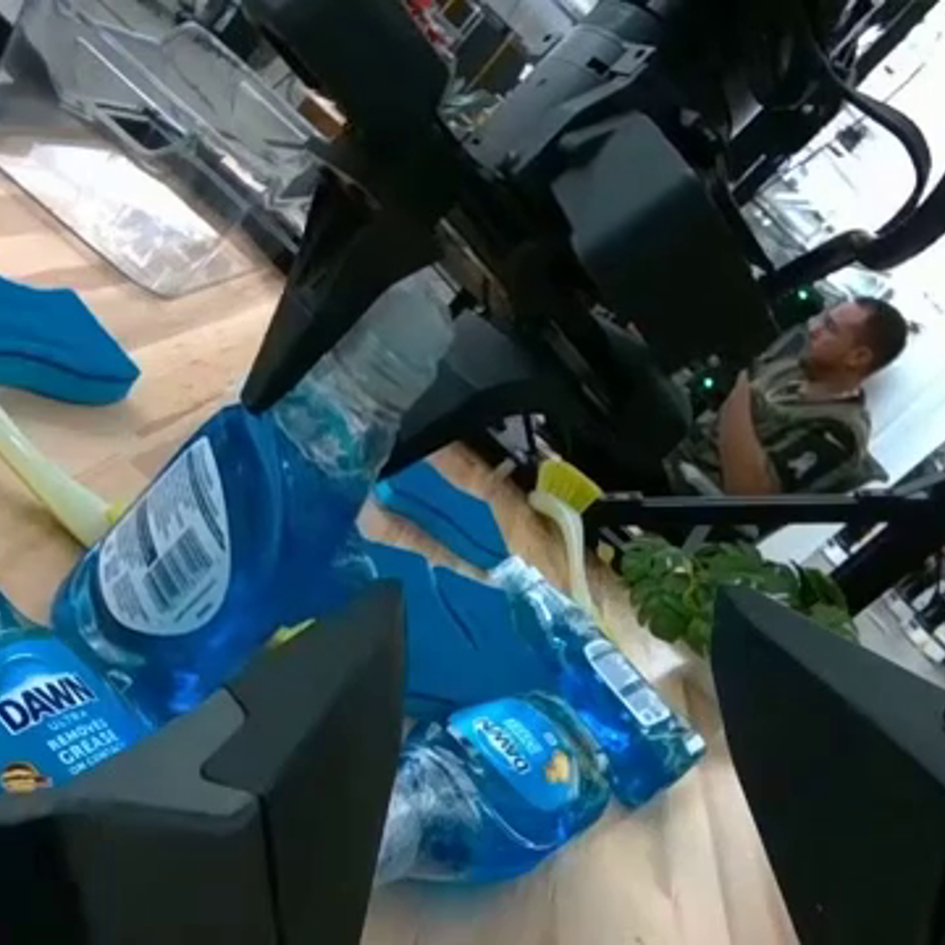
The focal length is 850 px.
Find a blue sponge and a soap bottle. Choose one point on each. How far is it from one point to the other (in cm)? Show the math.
Blue sponge: at (30, 337), depth: about 38.0 cm
Soap bottle: at (211, 568), depth: about 25.2 cm
Offset across the image: about 15.5 cm
Depth offset = 38.0 - 25.2 = 12.8 cm
Distance = sqrt(offset across the image^2 + depth offset^2) = sqrt(15.5^2 + 12.8^2) = 20.1 cm
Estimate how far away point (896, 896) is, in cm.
6.8
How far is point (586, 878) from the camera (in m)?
0.405
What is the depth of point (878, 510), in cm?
76.0
